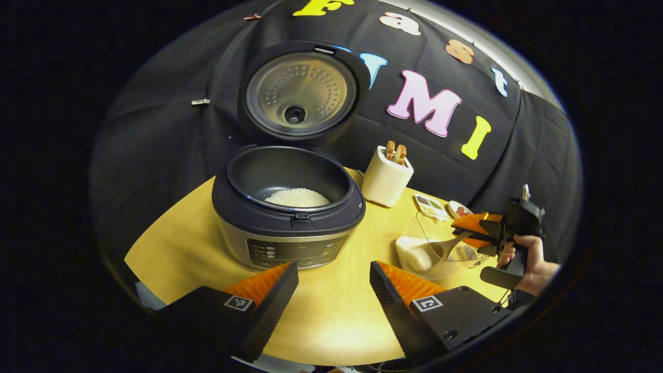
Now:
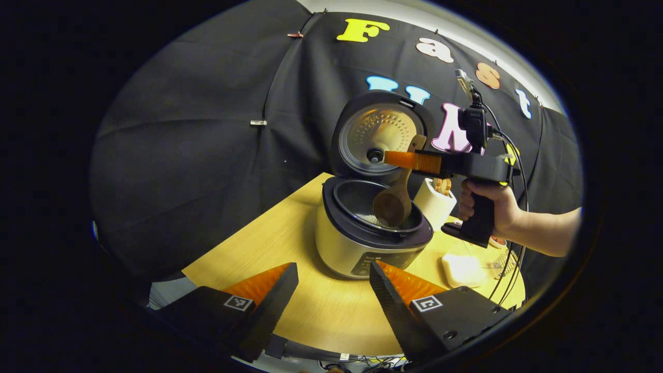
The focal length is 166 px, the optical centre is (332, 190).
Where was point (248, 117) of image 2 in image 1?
[191, 98]
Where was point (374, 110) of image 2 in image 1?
[288, 62]
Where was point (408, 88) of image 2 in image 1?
[362, 55]
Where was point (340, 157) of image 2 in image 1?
[250, 120]
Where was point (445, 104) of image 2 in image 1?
[405, 71]
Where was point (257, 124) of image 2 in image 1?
[199, 103]
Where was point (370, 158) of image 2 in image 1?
[287, 118]
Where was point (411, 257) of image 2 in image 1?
[329, 246]
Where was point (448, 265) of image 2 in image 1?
[403, 250]
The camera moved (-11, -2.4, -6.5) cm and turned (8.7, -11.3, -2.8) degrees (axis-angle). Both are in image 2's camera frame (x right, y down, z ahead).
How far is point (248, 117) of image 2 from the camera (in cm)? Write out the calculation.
In image 1: (191, 98)
Lens distortion: too large to triangulate
Estimated depth ≈ 66.5 cm
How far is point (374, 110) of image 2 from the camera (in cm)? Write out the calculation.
In image 1: (288, 62)
Lens distortion: too large to triangulate
Estimated depth ≈ 29.5 cm
